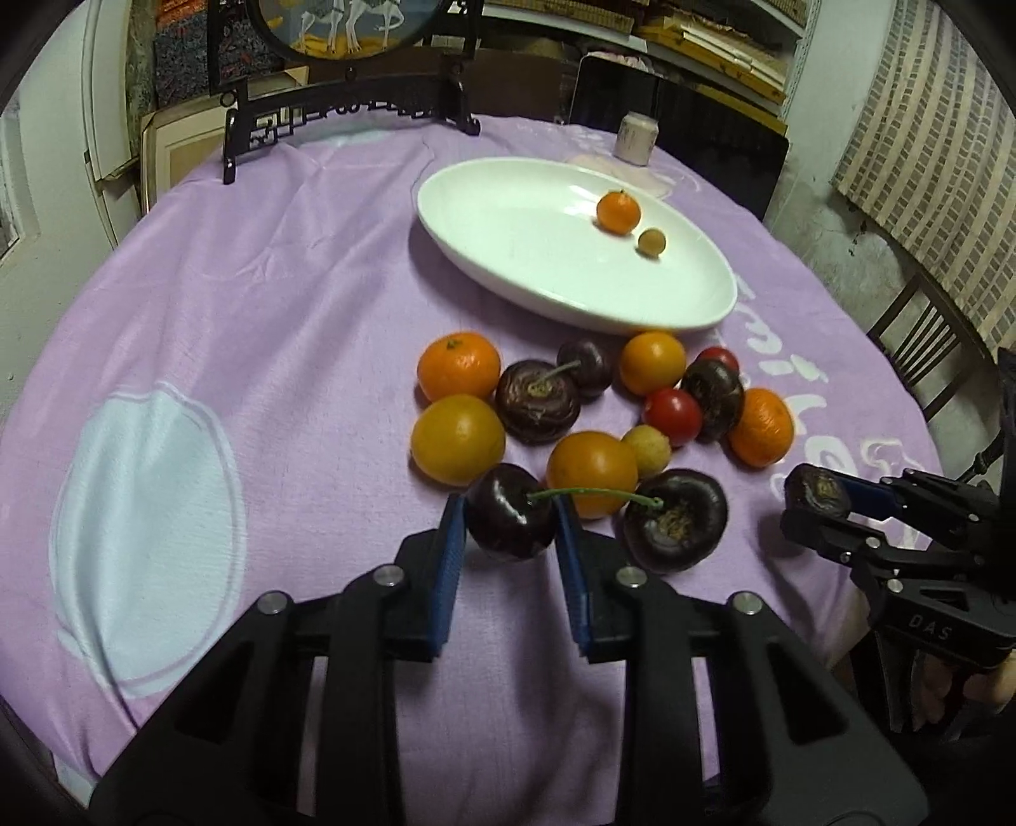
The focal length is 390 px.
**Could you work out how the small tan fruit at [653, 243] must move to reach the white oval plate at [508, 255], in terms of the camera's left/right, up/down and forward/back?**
124 mm left, 32 mm down, 36 mm back

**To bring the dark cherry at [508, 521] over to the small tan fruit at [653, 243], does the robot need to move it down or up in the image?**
up

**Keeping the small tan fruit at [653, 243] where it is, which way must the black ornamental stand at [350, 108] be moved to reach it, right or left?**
right

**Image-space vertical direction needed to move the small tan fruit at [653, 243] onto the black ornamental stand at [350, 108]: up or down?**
up

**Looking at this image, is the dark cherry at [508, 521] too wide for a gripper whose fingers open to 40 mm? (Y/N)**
N

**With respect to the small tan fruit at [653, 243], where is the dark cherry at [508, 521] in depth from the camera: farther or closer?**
closer

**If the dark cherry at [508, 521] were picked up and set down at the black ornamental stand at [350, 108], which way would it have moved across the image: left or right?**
left

